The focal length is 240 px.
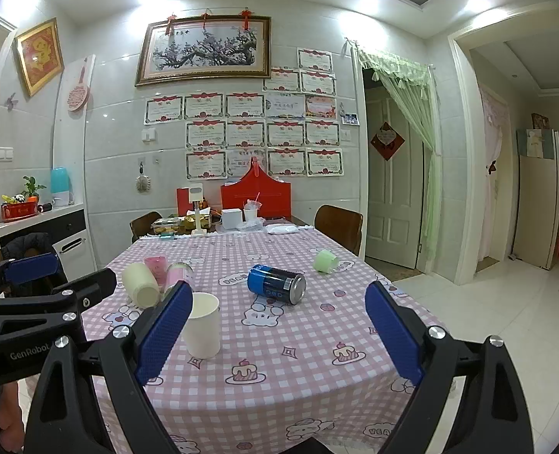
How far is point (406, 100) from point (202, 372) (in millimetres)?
2248

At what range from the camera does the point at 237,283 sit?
1.908 feet

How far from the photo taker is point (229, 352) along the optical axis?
33.1cm

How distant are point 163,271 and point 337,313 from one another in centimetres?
42.3

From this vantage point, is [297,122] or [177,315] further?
[297,122]

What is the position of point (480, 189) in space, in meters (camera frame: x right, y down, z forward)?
(1.852, -0.318, 1.598)

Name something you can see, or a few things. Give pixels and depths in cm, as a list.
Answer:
- cup [202,323]: 29.1 cm

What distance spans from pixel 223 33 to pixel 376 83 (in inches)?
68.00

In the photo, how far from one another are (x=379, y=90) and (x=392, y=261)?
1.948 metres

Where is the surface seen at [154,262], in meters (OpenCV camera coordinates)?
(-0.310, 0.091, 0.533)

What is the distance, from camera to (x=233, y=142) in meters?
1.488

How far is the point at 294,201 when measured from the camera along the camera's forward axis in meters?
1.660

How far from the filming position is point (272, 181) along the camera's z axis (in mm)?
1382

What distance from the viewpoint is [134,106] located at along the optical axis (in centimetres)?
127.8

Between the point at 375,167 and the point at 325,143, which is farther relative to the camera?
the point at 375,167

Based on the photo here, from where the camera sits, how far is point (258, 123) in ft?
4.909

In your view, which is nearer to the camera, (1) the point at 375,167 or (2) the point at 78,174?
(2) the point at 78,174

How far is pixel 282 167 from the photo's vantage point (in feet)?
5.227
